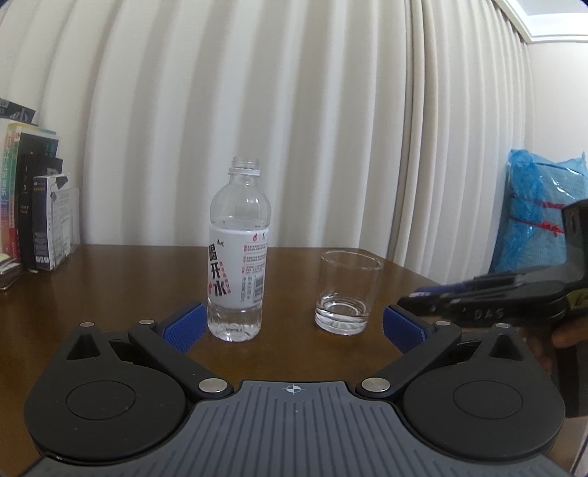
The real-world width of the bottle is close to 5 centimeters.
From the lens, the bottle is about 24 centimeters away.
